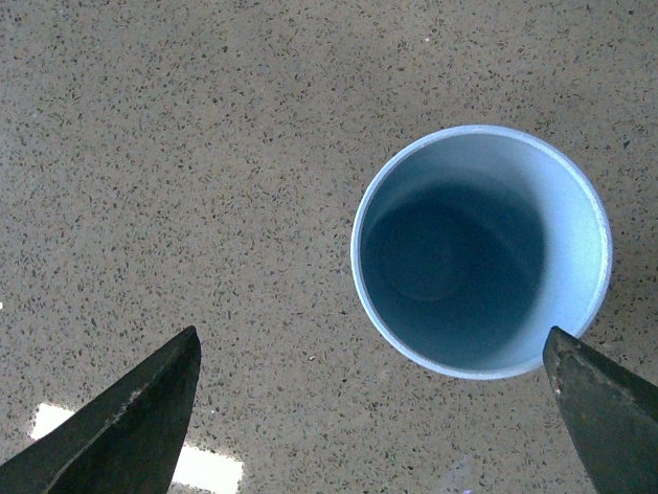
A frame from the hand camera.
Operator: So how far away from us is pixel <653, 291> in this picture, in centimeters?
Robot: About 21.8 centimeters
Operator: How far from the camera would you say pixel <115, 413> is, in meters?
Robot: About 0.069 meters
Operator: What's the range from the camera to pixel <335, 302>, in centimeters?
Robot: About 22.7 centimeters
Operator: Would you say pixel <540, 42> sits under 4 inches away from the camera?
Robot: No
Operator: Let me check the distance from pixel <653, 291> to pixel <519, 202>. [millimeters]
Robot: About 119 millimeters
